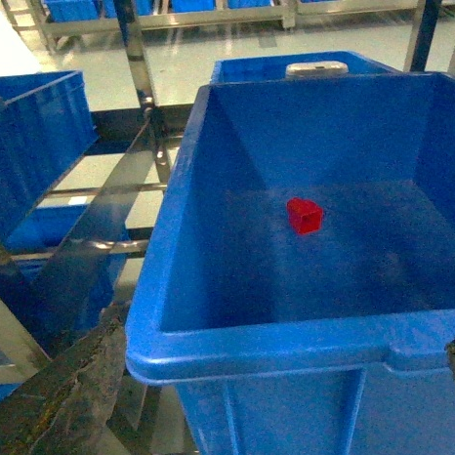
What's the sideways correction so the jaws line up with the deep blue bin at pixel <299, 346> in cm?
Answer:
Close to 0.9cm right.
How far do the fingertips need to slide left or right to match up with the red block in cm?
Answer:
My estimate is 5.6cm right.
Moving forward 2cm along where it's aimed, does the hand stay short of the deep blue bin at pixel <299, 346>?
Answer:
yep
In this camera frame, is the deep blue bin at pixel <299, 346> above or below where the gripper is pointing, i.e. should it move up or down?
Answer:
Down, in the camera frame.
